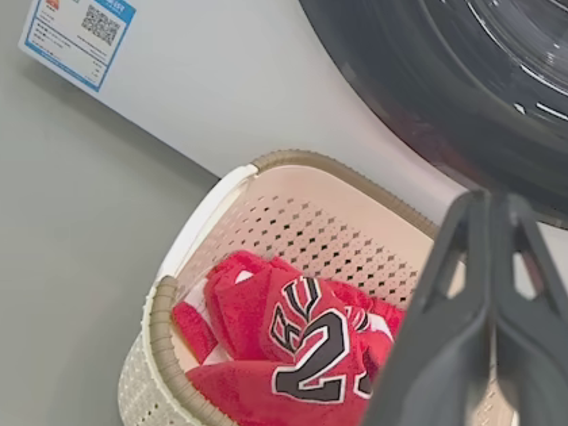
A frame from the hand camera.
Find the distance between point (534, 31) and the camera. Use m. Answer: Measured from the camera, point (534, 31) is 0.394 m away.
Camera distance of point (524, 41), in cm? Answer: Point (524, 41) is at a depth of 39.4 cm.
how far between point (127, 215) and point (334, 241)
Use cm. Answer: Point (127, 215) and point (334, 241) sit about 15.9 cm from each other.
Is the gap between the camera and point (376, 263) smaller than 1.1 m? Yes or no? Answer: Yes.
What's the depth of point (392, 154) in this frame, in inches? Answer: Point (392, 154) appears at a camera distance of 19.4 in.
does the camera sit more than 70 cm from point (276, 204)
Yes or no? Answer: No.
